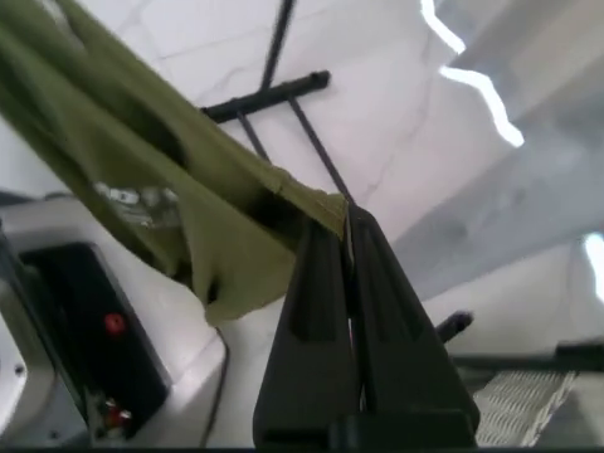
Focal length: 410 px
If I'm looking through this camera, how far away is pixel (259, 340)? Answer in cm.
87.4 cm from the camera.
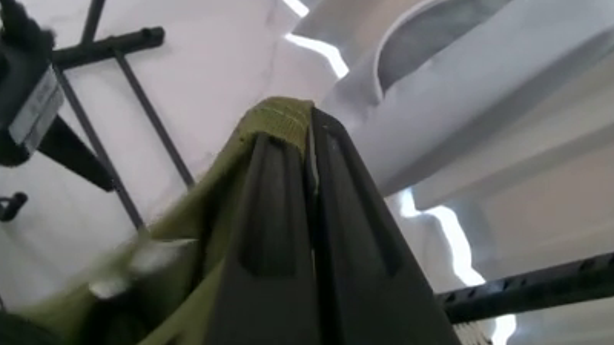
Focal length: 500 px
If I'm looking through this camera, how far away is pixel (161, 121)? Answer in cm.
108.3 cm from the camera.
